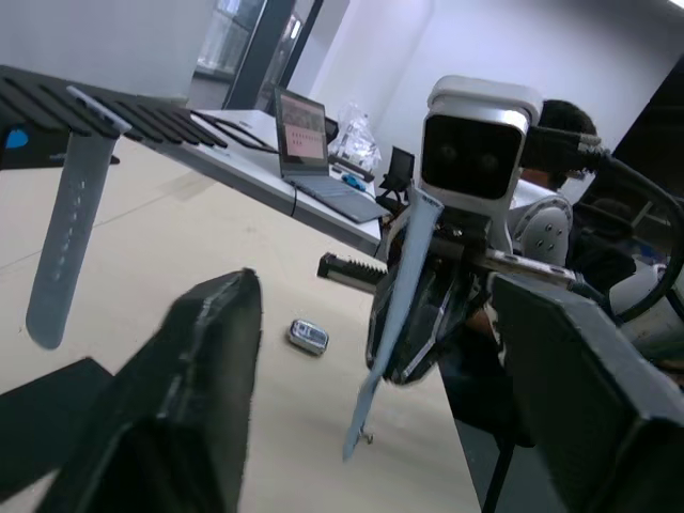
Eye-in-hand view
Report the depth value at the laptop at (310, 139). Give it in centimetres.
102.6 cm
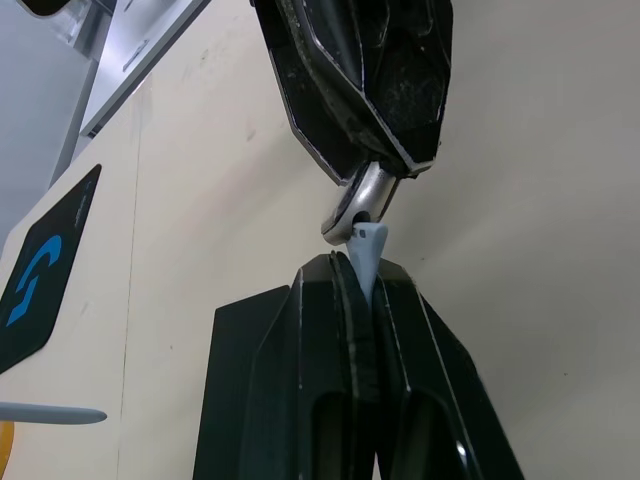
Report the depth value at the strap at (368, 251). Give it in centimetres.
7.4 cm
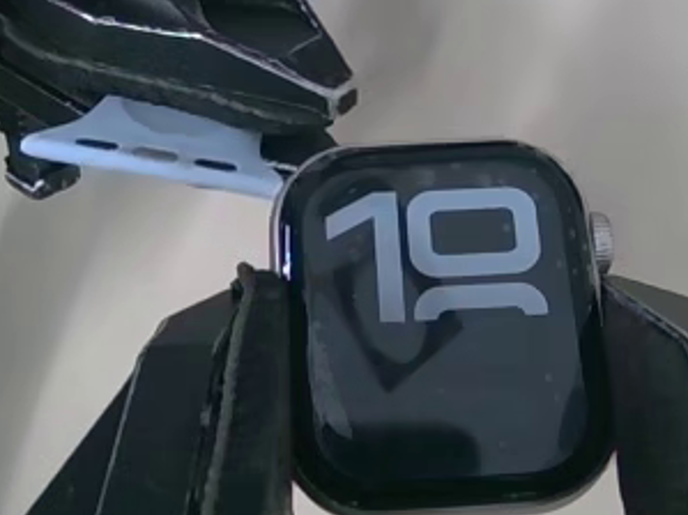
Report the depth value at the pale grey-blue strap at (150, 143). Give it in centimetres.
11.3 cm
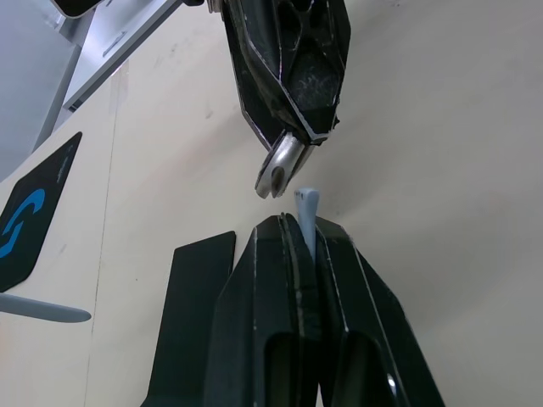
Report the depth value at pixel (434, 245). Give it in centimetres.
13.9 cm
